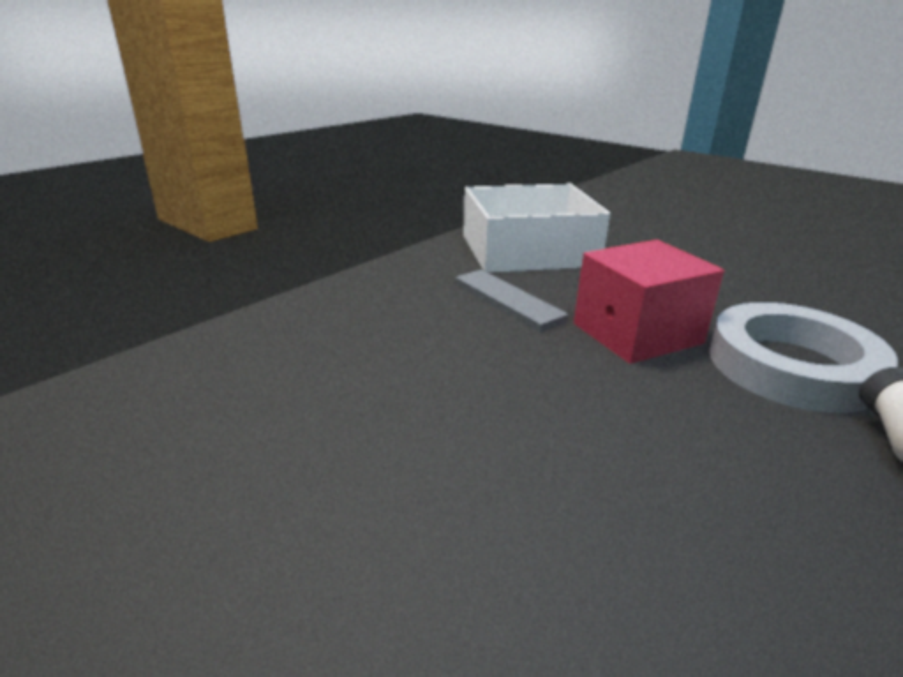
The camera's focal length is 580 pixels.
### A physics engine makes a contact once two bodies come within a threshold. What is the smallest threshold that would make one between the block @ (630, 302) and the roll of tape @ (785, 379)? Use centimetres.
0.5

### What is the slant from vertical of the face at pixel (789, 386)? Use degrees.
0

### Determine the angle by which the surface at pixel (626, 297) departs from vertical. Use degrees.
0

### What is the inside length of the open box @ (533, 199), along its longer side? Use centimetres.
11.7

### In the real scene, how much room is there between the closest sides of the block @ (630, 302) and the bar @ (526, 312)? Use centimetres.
0.6

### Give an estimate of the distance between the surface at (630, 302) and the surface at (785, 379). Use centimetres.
10.9

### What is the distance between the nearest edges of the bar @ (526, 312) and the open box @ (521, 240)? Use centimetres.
1.4

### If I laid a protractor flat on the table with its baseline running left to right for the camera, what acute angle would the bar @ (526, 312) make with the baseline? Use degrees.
54

